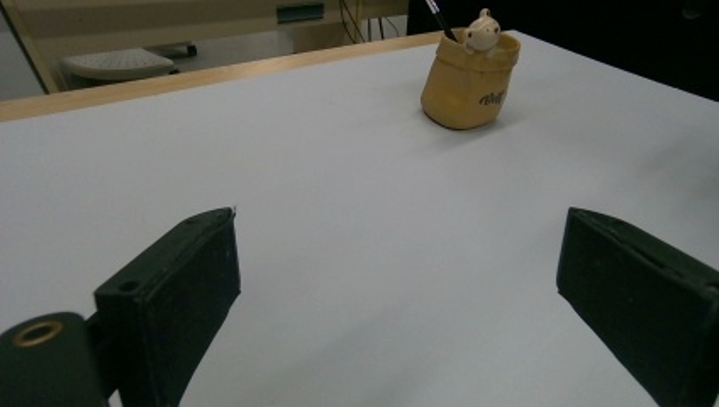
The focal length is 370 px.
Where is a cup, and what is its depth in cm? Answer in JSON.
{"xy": [468, 83], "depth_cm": 33.4}
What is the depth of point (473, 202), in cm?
28.3
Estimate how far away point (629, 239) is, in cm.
7.6
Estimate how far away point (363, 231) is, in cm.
25.0
